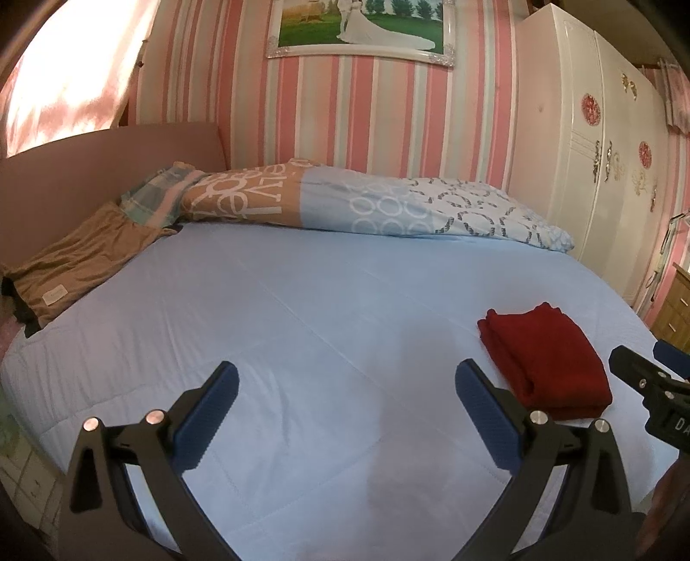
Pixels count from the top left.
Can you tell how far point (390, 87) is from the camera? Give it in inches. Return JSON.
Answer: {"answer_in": 57.1}
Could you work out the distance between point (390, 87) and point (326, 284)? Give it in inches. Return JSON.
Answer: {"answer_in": 64.0}
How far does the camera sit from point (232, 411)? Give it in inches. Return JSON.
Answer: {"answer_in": 12.0}
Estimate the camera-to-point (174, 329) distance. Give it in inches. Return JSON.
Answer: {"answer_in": 17.1}
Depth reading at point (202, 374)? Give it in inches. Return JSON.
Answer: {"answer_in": 13.9}
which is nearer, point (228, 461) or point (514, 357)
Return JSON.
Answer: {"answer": "point (228, 461)"}
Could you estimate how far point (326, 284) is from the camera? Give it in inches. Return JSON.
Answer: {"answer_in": 24.6}
